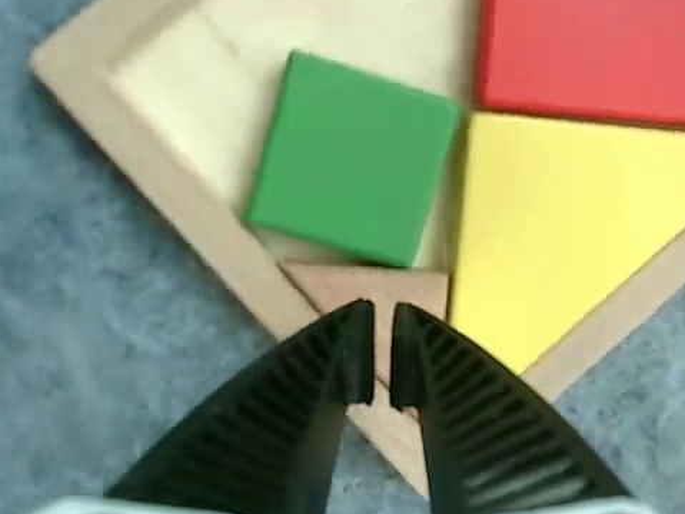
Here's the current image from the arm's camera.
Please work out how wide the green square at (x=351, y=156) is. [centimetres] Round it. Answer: 4 cm
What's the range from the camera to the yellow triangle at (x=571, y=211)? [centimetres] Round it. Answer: 14 cm
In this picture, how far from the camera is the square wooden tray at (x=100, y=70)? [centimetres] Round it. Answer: 12 cm
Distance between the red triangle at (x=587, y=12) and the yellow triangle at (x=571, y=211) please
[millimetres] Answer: 42 mm
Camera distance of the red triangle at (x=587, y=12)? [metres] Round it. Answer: 0.14 m
